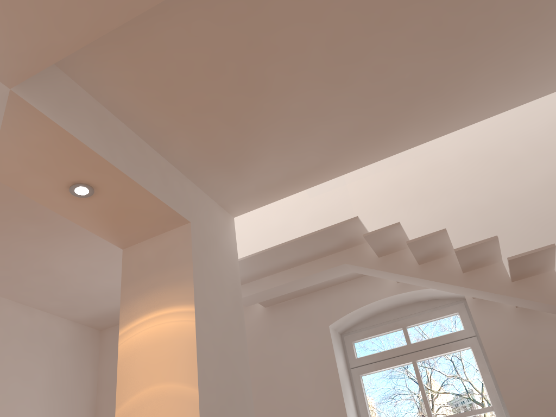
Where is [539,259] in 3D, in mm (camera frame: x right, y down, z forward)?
(1783, 345, 3276)

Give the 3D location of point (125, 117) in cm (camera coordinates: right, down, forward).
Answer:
(-99, -59, 313)

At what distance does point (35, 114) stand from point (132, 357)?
65.7 inches

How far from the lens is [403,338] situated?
646cm

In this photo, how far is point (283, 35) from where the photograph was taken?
277 centimetres

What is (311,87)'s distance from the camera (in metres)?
3.14

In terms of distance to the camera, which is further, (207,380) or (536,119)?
(536,119)

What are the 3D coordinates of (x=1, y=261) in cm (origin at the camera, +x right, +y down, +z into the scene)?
(-252, 49, 438)

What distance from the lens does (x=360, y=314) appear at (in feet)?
15.8

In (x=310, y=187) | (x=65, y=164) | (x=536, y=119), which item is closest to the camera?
(x=65, y=164)

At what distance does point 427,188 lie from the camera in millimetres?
4966

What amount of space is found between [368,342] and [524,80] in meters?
4.29

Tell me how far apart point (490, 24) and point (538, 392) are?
9.13 feet

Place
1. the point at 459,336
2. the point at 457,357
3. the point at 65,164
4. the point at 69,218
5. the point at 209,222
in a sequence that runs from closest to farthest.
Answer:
the point at 65,164 → the point at 69,218 → the point at 209,222 → the point at 459,336 → the point at 457,357

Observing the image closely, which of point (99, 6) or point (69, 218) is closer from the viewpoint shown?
point (99, 6)

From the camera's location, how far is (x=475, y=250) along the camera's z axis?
344 centimetres

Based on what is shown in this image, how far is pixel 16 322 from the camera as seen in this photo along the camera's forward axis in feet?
16.4

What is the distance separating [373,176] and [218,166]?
2.22 metres

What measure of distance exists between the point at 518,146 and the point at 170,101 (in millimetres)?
3479

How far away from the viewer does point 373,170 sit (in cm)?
534

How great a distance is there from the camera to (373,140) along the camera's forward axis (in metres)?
3.68

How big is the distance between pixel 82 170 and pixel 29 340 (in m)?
3.05

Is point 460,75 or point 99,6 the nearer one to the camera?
point 99,6
